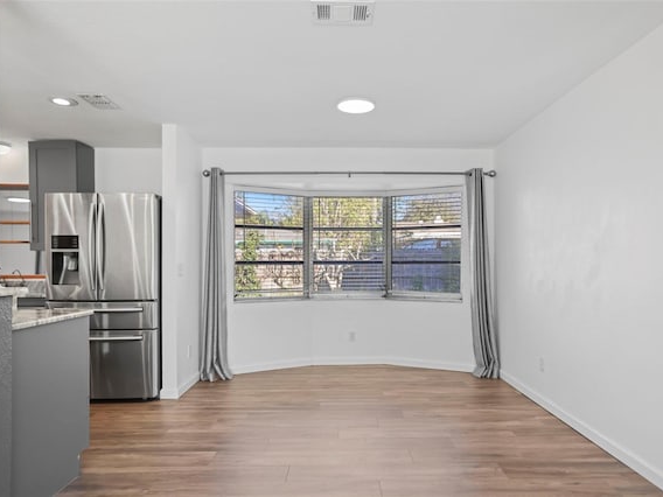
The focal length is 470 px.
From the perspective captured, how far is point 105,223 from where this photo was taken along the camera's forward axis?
4.16 m

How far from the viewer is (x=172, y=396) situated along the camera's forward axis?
4.20m

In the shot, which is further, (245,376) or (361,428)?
(245,376)

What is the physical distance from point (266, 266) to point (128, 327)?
1.68 meters

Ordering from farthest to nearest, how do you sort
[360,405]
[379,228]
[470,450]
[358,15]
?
[379,228], [360,405], [470,450], [358,15]

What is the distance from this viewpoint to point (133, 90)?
3444 millimetres

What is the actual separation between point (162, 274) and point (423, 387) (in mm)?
2642

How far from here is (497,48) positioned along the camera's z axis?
2672mm

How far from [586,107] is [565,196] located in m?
0.65

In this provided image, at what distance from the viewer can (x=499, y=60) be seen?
2836 mm

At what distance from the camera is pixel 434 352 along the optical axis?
5.24 meters

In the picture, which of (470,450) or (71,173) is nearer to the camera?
(470,450)

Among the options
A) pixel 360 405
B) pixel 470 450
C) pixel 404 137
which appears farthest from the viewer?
pixel 404 137

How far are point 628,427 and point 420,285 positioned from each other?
291 cm

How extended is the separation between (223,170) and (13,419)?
3.34 m

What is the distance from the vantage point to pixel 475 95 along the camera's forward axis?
3.46m

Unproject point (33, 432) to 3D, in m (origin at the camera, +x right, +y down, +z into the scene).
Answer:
(-1.39, 0.86, 2.22)

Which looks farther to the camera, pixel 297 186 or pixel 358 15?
pixel 297 186

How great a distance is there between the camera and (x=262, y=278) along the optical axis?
17.7ft

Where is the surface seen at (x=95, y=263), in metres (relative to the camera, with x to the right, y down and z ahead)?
(-2.07, 0.13, 4.16)

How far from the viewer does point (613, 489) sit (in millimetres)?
2413

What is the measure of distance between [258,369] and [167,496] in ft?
9.05

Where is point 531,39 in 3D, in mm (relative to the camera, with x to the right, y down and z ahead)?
(1114, -1165, 2556)
